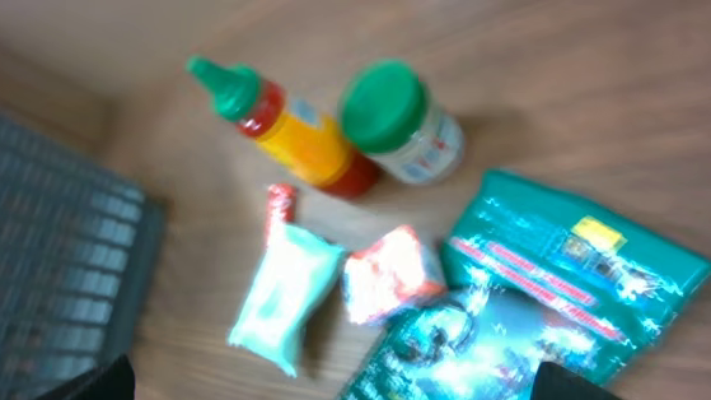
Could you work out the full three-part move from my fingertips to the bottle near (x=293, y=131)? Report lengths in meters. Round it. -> 0.03 m left / 0.01 m up / 0.24 m forward
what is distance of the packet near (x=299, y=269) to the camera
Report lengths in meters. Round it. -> ~0.36 m
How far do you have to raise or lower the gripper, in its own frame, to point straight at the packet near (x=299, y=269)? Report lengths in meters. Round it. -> 0.11 m down
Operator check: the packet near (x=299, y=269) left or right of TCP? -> Left
